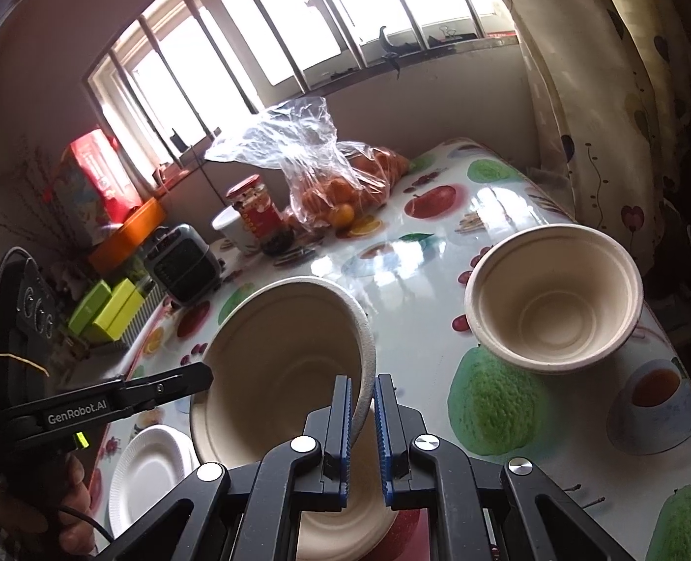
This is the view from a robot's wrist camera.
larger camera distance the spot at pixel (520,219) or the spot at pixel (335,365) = the spot at pixel (520,219)
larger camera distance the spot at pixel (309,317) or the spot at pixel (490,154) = the spot at pixel (490,154)
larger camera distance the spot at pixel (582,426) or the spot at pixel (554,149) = the spot at pixel (554,149)
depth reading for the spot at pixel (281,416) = 7.2 inches
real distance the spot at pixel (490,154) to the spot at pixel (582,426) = 18.5 inches
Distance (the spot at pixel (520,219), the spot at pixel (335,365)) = 10.3 inches
